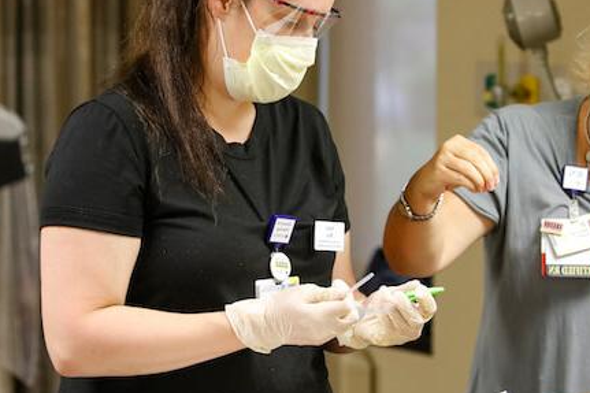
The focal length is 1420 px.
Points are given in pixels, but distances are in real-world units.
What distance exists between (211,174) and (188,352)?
30 cm

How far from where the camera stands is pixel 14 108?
4.83 m

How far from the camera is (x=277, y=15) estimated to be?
2217 millimetres

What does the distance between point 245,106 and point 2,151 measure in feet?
3.31

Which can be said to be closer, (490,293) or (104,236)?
(104,236)

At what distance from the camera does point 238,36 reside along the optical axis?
223 centimetres

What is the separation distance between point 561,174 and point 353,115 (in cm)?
215

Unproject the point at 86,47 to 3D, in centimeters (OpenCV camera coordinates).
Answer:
(-71, -51, 484)

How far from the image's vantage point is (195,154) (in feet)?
7.09

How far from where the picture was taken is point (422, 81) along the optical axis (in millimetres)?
4512

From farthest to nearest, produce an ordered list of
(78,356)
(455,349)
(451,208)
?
(455,349) → (451,208) → (78,356)

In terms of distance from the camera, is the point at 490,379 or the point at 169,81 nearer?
the point at 169,81

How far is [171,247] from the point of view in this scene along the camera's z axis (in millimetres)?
2133

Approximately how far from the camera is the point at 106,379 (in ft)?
7.03

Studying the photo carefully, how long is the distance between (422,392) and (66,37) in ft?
5.69

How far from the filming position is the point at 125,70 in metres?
2.27

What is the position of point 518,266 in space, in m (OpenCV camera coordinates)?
(0.41, 0.13, 2.60)

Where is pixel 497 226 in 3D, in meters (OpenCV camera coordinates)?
(0.38, 0.06, 2.65)

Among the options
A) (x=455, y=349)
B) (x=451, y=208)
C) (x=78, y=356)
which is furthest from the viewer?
(x=455, y=349)

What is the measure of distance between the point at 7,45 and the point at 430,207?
263 centimetres

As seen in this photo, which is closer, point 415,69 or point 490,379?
point 490,379

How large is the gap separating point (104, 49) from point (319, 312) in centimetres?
311

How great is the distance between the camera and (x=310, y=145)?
2380 millimetres
